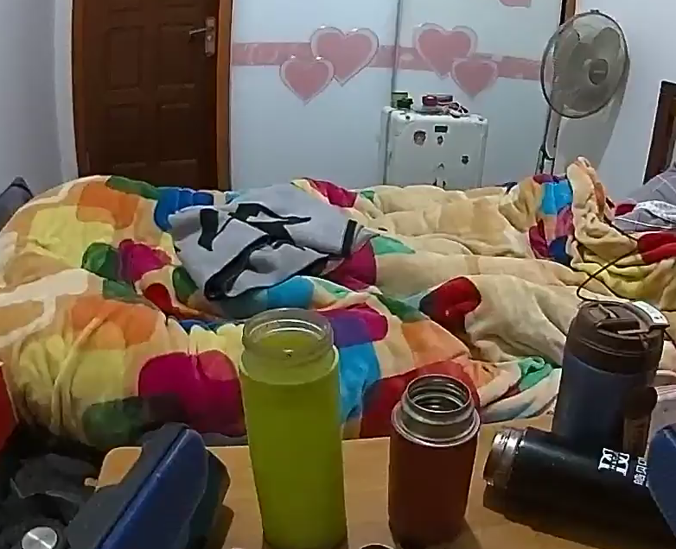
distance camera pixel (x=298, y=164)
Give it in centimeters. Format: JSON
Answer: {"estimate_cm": 232.0}
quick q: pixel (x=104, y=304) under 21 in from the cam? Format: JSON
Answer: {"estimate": false}
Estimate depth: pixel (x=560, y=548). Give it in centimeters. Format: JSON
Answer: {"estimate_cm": 34.9}
